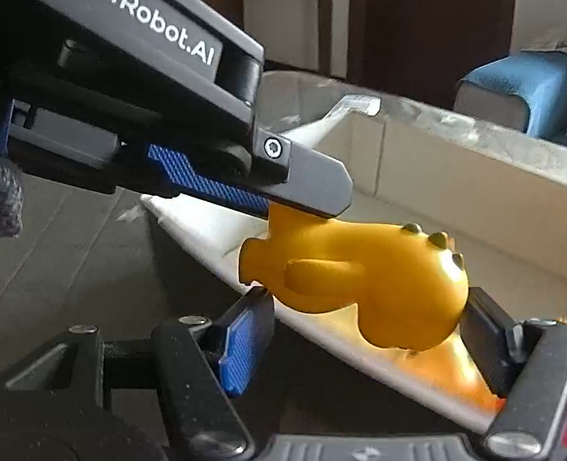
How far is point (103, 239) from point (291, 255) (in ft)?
0.839

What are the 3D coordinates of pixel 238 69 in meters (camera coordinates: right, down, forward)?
(-0.010, -0.034, 0.103)

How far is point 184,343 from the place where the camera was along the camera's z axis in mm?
90

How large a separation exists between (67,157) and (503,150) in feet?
1.471

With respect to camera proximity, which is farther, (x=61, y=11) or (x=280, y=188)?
(x=280, y=188)

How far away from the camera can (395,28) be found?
2.342 m

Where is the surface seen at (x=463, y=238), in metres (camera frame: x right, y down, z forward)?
(0.126, 0.007, 0.340)

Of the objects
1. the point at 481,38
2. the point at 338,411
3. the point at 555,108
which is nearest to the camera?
the point at 338,411

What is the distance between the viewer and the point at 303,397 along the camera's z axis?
24.0cm

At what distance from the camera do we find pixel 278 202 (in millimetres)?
150

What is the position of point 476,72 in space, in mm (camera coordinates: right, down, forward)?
(508, -419, 1222)

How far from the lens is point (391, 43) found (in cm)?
238.9

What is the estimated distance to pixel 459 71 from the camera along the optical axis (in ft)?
7.120

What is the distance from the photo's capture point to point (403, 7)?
2.271m

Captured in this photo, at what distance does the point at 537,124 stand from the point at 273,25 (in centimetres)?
192.4

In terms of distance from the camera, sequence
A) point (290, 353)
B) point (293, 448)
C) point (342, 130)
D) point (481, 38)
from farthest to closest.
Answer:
point (481, 38) > point (342, 130) > point (290, 353) > point (293, 448)

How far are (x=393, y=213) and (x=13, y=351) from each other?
283mm

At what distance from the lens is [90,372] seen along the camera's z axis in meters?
0.077

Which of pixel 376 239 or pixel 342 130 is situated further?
pixel 342 130

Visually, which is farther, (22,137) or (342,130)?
(342,130)

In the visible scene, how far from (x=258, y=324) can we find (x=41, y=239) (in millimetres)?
313

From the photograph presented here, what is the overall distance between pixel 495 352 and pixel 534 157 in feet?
1.411

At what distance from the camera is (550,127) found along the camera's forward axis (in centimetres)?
127.8
